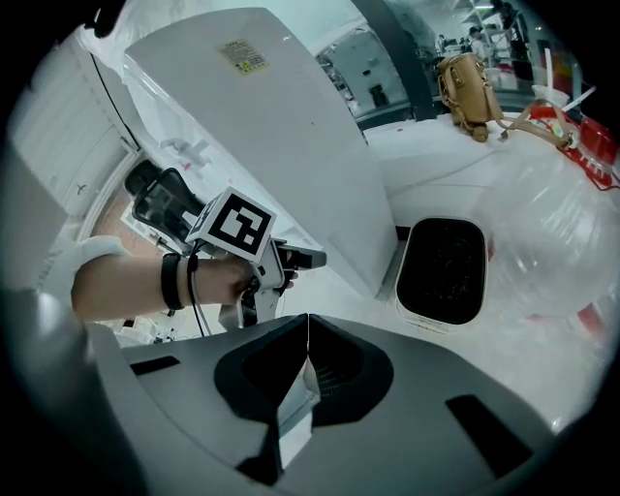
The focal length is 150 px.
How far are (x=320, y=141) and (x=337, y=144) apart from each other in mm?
46

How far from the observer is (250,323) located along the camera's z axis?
0.547 feet

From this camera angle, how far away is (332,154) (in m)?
0.24

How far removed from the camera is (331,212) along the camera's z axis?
270mm

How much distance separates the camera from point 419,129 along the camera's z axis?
0.32 m

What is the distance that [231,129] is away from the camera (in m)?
0.14

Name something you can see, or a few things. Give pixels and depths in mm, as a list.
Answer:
- broad white panel (271, 145): 174 mm

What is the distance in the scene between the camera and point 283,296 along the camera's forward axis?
811mm

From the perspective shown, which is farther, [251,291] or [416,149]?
[416,149]

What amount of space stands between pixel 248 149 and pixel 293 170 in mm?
70

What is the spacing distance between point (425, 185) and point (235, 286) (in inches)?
18.92

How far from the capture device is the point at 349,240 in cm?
32.4

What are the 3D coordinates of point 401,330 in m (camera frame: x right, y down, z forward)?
(0.303, 0.287, 0.398)

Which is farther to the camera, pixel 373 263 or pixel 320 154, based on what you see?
pixel 373 263

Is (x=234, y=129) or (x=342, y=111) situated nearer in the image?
(x=234, y=129)

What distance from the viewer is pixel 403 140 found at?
33.8 cm

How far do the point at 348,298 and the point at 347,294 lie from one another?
2.2 cm

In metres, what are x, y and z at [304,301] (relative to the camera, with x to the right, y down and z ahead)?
(-0.028, 0.287, 0.701)
